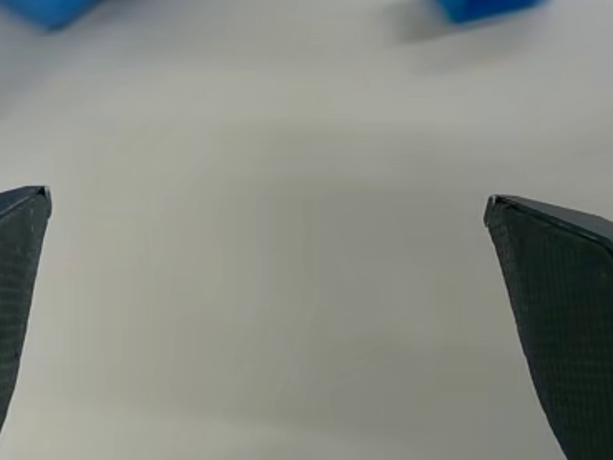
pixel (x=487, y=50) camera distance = 18.5 centimeters.
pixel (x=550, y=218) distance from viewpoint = 9.1 centimeters.
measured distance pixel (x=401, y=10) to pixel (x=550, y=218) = 12.2 centimeters.
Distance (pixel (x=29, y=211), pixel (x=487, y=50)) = 14.0 centimeters.
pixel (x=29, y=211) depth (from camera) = 8.6 centimeters.
